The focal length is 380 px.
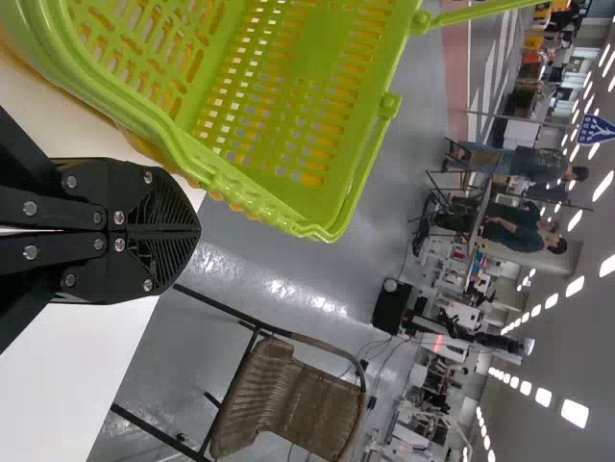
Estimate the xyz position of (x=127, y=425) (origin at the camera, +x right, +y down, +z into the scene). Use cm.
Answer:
(-71.7, 76.8, 145.9)

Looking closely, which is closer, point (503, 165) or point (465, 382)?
point (503, 165)

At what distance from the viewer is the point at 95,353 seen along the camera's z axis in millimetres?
407

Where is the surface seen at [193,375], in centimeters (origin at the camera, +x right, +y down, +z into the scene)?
(-54.2, 67.6, 173.1)

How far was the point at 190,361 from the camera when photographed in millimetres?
1683

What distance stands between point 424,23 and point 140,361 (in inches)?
58.78

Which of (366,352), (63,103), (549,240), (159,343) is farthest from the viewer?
(549,240)

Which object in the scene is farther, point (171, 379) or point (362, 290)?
point (362, 290)

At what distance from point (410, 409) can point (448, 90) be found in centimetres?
643.1

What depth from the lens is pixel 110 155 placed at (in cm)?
36.1

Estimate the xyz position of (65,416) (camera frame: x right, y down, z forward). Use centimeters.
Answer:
(-25.9, 19.8, 39.5)

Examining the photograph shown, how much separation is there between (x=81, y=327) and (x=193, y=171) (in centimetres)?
30.0

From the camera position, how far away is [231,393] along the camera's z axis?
1.274m

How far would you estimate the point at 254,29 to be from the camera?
1.260 ft

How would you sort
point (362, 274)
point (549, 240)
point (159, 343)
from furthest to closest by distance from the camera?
point (549, 240), point (362, 274), point (159, 343)

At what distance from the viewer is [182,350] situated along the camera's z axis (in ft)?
5.313

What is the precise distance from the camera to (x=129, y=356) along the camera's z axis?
1.466 feet

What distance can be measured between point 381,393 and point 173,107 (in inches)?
253.10

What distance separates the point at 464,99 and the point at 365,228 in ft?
10.723

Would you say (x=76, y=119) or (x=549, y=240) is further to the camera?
(x=549, y=240)

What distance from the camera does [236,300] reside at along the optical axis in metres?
1.868

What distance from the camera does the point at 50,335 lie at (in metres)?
0.359

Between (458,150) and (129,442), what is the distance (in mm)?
4888
